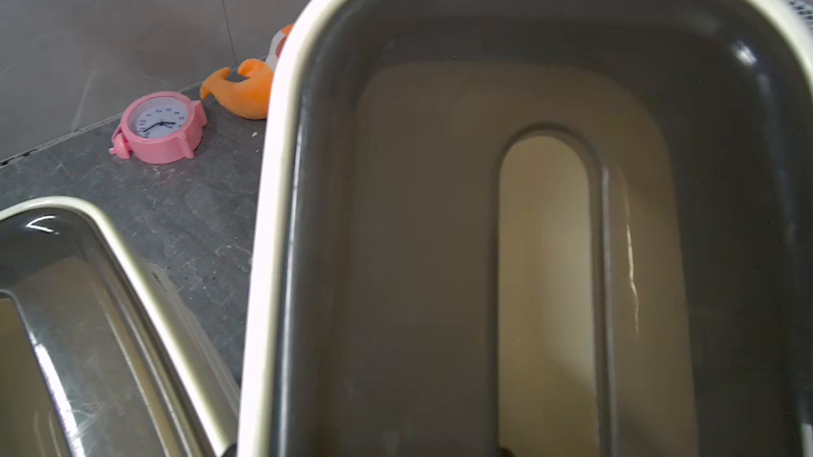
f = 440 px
**Question:** how wide the pink clock @ 163,122 is? Answer in centimetres. Reply in plain English.
**Answer:** I'd say 11.3 cm.

